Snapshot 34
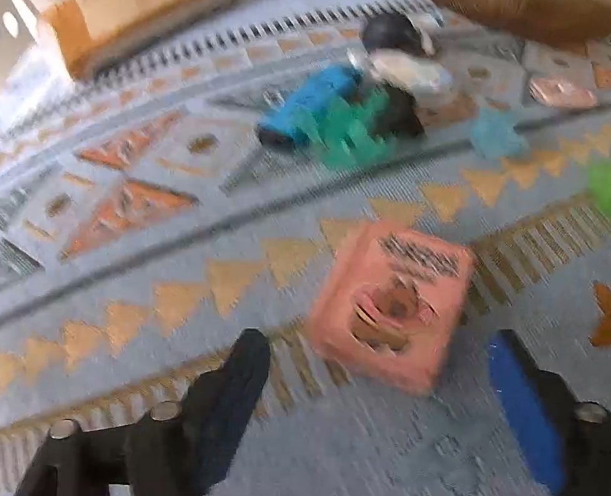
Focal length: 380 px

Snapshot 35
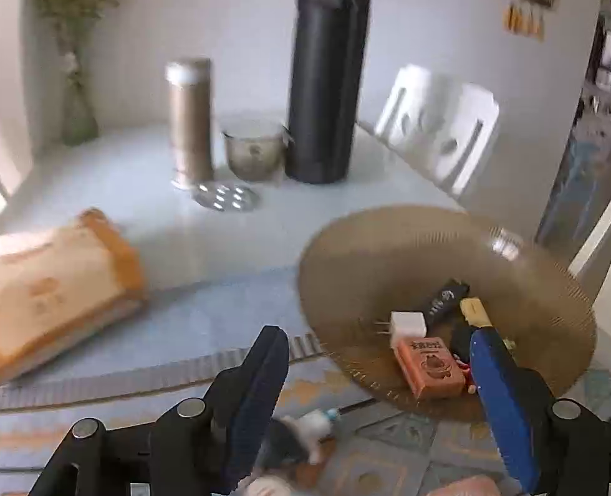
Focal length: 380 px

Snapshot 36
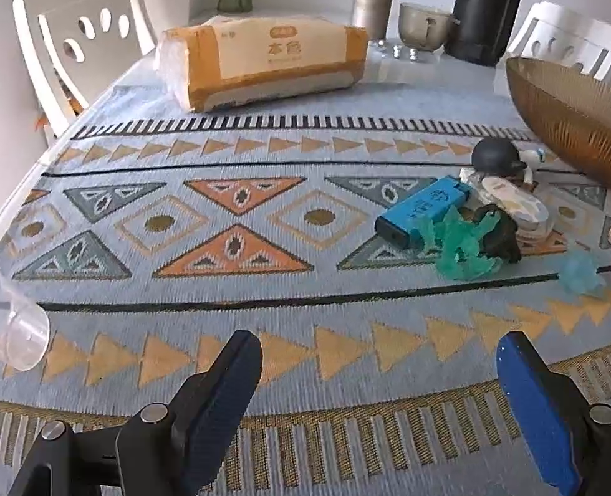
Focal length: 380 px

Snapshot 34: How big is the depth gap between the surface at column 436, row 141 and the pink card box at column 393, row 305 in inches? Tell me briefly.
Looks like 2.8 in.

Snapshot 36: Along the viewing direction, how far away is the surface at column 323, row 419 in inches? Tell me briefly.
5.5 in, roughly.

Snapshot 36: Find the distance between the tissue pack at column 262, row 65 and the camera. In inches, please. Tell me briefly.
12.9 in from the camera.

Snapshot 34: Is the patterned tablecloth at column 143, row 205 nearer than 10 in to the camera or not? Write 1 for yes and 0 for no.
1

